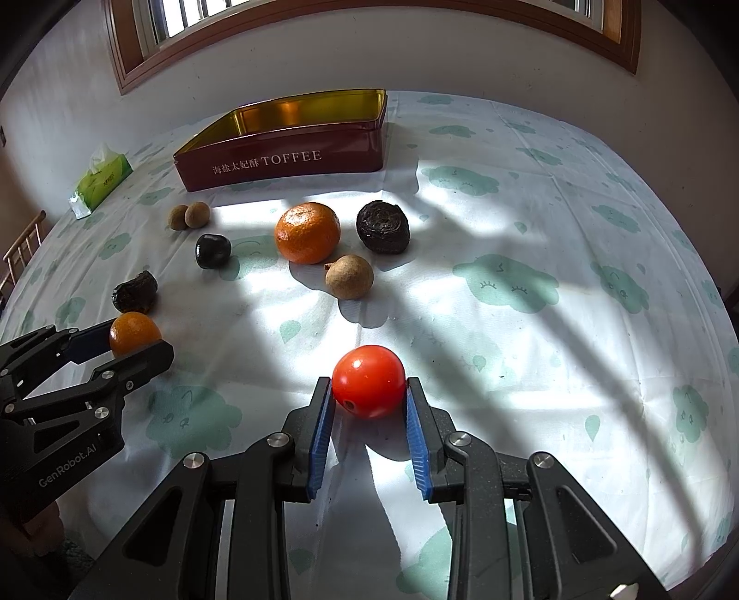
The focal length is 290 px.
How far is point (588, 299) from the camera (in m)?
0.151
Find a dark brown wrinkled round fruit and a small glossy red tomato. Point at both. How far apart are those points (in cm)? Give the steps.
Dark brown wrinkled round fruit: at (383, 230), depth ≈ 16.7 cm
Small glossy red tomato: at (368, 380), depth ≈ 10.5 cm
Offset across the image ≈ 7.6 cm
Depth offset = 16.7 - 10.5 = 6.2 cm
Distance = √(offset across the image² + depth offset²) = √(7.6² + 6.2²) = 9.8 cm
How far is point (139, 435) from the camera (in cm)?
11.4
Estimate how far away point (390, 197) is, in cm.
21.5
